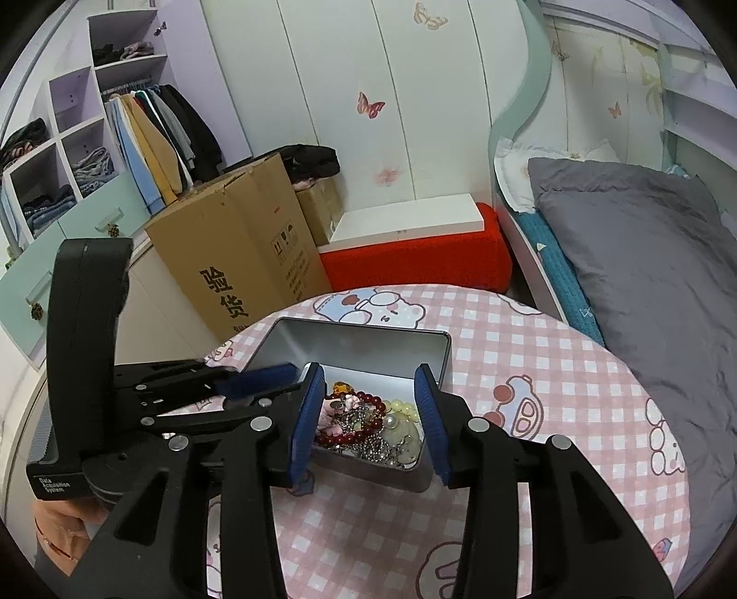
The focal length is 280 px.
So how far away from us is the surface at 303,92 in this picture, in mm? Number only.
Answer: 994
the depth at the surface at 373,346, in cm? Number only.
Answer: 21.4
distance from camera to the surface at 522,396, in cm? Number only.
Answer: 19.1
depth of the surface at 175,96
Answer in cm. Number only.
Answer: 80.8
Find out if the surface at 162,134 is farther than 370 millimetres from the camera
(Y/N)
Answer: Y
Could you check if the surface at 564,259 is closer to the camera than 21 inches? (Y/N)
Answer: N
